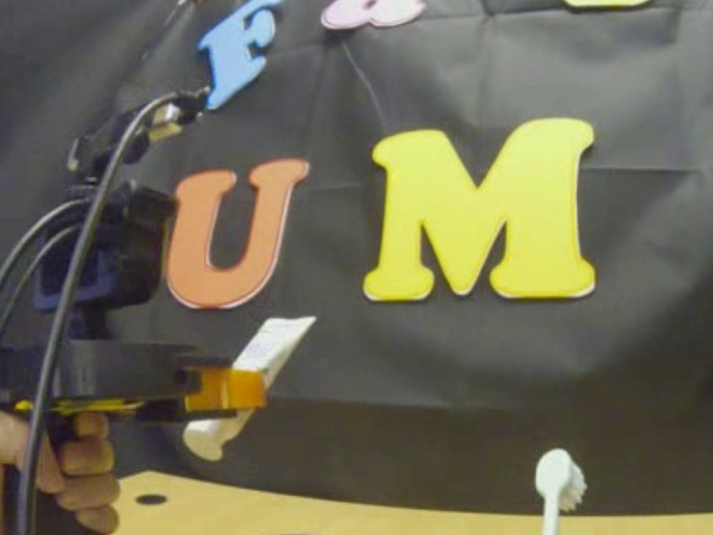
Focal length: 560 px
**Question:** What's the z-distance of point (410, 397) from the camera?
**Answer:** Approximately 31.6 inches

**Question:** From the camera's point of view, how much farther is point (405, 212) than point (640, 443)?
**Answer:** Approximately 9.8 inches

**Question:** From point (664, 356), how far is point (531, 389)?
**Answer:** Approximately 7.7 inches

